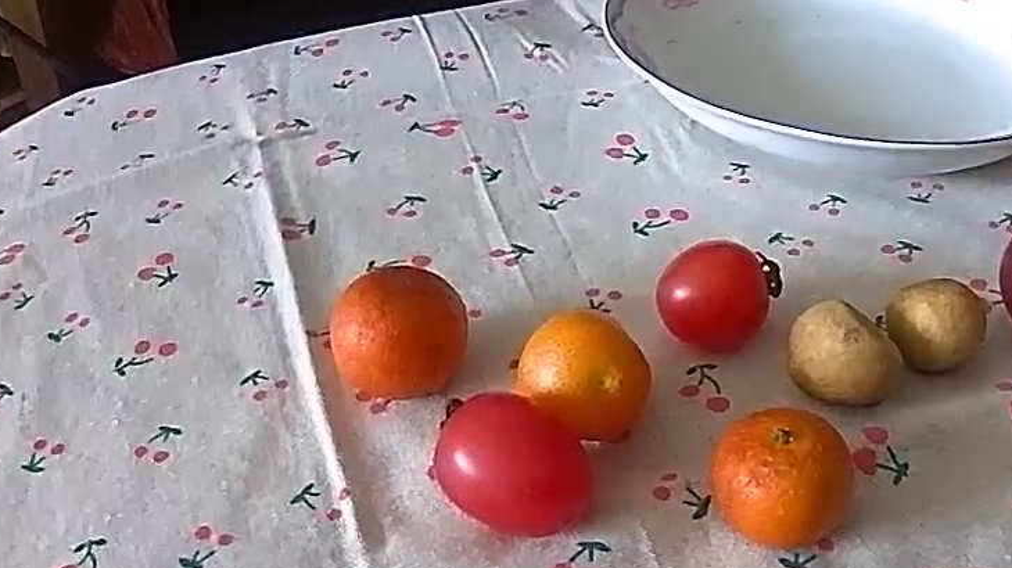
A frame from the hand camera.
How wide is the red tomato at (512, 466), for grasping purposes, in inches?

Around 1.4 inches

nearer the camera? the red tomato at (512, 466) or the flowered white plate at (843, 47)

The red tomato

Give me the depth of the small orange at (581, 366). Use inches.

Around 8.9 inches

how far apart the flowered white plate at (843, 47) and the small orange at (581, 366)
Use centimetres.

Around 22.6 centimetres

